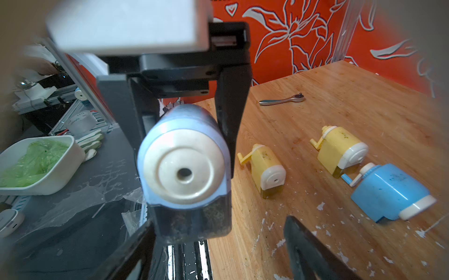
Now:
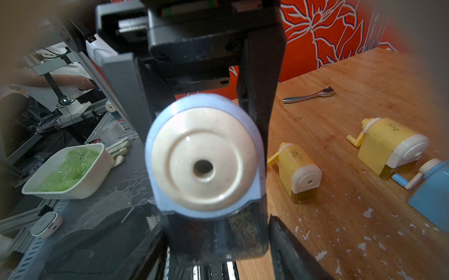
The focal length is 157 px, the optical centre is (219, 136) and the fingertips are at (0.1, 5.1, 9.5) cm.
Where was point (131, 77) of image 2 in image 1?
[124, 94]
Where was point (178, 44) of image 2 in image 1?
[166, 70]
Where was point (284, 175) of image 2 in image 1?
[255, 173]
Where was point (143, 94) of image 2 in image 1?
[134, 108]
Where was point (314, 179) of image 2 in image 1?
[280, 177]
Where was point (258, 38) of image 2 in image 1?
[230, 72]
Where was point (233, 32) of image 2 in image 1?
[212, 65]
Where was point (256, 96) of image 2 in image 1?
[228, 116]
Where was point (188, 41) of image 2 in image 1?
[175, 69]
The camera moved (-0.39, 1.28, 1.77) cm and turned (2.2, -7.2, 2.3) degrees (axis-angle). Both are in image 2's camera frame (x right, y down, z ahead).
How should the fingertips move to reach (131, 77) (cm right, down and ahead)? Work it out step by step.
Same point in image 1: (124, 94)
Lens distortion: small
Without the rotation = (124, 94) rotated by (-2.2, 7.2, -2.3) degrees = (149, 106)
Disparity in y = 106 - 77 = 29 px
Pixels from centre = 106 - 136 = -30 px
Depth = (focal length * move down - pixels from centre * move ahead) / disparity = (157 * 1.28 - (-30) * 1.77) / 29 = (200.96 - (-53.1)) / 29 = 254.06 / 29 = 8.8 cm
Right of the camera: about -4.9 cm
Down from the camera: about -3.1 cm
From the fingertips = (right, down, depth) - fingertips = (-4.9, -3.1, 8.8) - (0.1, 5.1, 9.5) = (-5.0, -8.2, -0.7) cm
If I closed now, would that point be between the fingertips? no
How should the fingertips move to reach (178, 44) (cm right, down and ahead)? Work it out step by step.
Same point in image 1: (166, 70)
Lens distortion: small
Without the rotation = (166, 70) rotated by (-2.2, 7.2, -2.3) degrees = (185, 81)
Disparity in y = 81 - 44 = 37 px
Pixels from centre = 81 - 136 = -55 px
Depth = (focal length * move down - pixels from centre * move ahead) / disparity = (157 * 1.28 - (-55) * 1.77) / 37 = (200.96 - (-97.35)) / 37 = 298.31 / 37 = 8.1 cm
Right of the camera: about -2.1 cm
Down from the camera: about -4.4 cm
From the fingertips = (right, down, depth) - fingertips = (-2.1, -4.4, 8.1) - (0.1, 5.1, 9.5) = (-2.2, -9.5, -1.4) cm
If I closed now, would that point be between the fingertips? no
